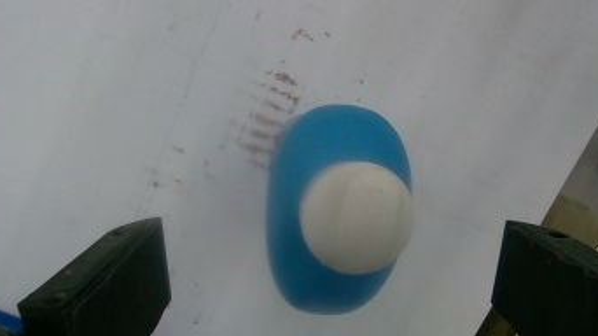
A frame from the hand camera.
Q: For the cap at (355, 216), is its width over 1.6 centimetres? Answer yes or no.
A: Yes.
